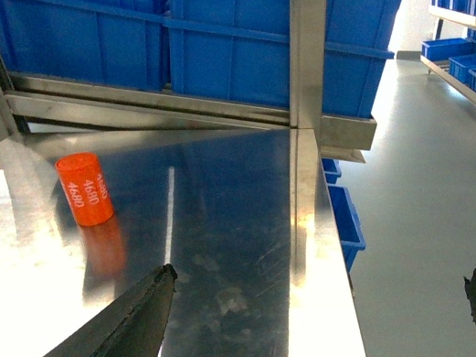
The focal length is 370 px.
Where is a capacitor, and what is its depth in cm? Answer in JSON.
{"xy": [84, 189], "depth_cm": 44.6}
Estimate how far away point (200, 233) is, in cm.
46.3
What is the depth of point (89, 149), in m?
0.680
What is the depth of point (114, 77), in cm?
84.2
